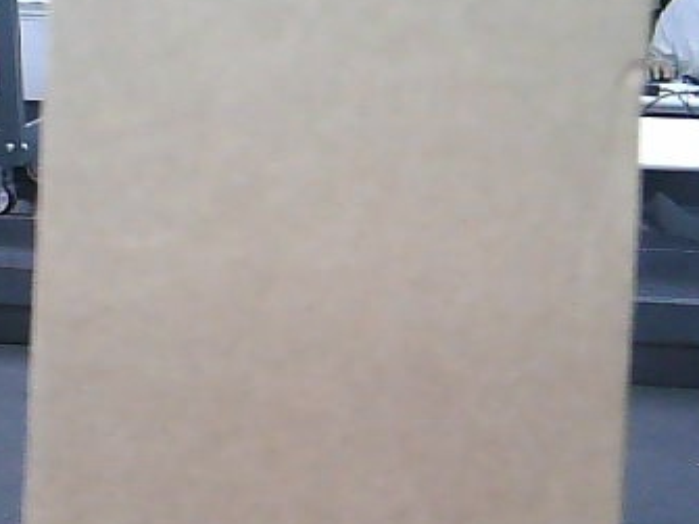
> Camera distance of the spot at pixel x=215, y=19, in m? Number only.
0.083
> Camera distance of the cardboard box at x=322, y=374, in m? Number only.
0.083
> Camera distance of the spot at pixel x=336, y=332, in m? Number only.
0.083
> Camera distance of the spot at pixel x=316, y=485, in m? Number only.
0.083
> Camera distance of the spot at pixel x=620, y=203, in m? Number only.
0.085
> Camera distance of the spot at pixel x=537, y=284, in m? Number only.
0.084
